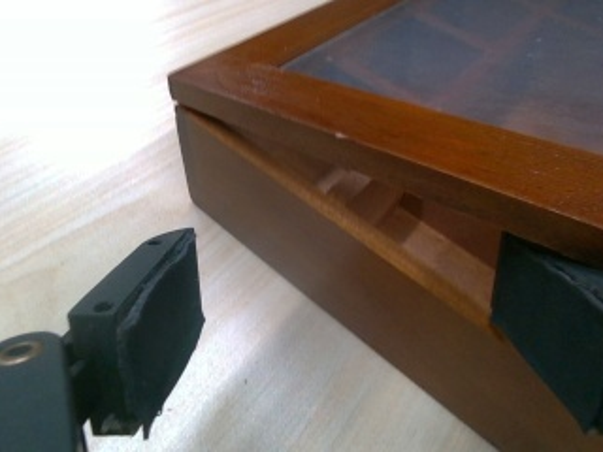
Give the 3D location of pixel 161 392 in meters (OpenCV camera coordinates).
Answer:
(-0.025, 0.029, 0.072)

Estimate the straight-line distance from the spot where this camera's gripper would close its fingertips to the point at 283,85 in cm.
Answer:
5.2

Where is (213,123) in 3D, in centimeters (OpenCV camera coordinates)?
(-2.9, -3.4, 13.6)

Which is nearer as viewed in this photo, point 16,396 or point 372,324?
point 16,396

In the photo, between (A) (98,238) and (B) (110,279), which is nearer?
(B) (110,279)

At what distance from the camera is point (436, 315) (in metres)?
0.118

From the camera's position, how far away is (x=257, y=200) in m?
0.146

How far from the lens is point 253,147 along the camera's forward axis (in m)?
0.137

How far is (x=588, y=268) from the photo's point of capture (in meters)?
0.074

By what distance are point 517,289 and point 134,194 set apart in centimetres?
15.8

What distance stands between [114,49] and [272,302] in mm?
189

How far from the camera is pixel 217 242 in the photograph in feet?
0.573

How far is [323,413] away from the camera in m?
0.139

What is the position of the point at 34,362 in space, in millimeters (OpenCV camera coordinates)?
(-37, 19, 57)

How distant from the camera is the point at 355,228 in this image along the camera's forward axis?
4.81 inches

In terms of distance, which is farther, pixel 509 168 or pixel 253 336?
pixel 253 336

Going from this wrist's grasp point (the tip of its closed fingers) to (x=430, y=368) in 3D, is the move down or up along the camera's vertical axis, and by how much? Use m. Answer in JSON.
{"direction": "down", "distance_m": 0.040}

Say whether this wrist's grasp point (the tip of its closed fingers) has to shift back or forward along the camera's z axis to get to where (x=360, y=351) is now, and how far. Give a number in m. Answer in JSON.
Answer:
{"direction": "forward", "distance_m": 0.039}

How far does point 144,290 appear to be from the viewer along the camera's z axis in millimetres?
68

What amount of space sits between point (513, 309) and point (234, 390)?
0.311ft

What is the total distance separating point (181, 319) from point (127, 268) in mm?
15

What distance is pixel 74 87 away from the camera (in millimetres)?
222

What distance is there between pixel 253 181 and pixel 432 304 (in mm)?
70

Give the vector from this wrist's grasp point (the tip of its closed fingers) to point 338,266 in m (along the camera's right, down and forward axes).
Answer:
(0.001, 0.006, 0.022)

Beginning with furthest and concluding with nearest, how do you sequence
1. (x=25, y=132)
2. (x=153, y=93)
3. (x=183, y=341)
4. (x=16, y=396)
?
(x=153, y=93) > (x=25, y=132) > (x=183, y=341) > (x=16, y=396)

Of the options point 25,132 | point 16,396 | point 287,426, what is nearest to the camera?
point 16,396
